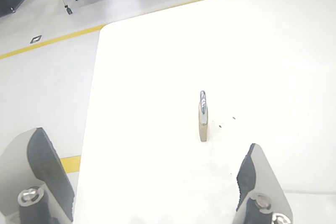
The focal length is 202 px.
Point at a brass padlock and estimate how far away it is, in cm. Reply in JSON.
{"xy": [203, 119], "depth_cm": 23.9}
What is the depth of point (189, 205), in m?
0.233
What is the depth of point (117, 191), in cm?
26.2
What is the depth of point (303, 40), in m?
0.327
